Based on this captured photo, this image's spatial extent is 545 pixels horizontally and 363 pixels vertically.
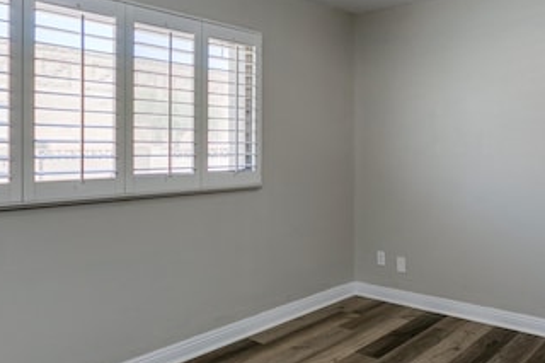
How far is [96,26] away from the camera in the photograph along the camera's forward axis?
2.77 m

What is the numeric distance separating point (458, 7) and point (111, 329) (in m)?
3.21

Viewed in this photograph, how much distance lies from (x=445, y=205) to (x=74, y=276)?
258 cm

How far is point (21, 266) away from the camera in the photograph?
2670 millimetres

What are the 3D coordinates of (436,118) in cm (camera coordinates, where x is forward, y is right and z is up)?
(379, 133, 51)

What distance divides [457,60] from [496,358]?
2145 mm

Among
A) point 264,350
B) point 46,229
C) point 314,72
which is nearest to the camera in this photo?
point 46,229

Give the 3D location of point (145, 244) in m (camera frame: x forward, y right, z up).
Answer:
(3.11, -0.71, -0.36)

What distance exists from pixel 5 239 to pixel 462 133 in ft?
9.70

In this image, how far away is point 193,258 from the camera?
3.34 meters

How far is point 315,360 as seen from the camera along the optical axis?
3.17 m

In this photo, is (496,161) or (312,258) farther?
(312,258)

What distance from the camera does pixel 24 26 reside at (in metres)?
2.53

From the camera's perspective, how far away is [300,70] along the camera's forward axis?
387cm

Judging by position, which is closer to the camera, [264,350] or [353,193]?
[264,350]

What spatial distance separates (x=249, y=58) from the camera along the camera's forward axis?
11.5 ft

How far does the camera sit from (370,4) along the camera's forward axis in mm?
3948

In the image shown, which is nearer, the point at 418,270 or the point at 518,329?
the point at 518,329

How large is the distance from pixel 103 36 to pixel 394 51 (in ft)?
7.60

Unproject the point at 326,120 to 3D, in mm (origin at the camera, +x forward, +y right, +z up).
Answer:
(4108, 465, 519)

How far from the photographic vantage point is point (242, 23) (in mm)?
3449

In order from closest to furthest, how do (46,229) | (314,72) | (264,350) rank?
(46,229), (264,350), (314,72)

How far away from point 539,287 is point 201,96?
2.67m
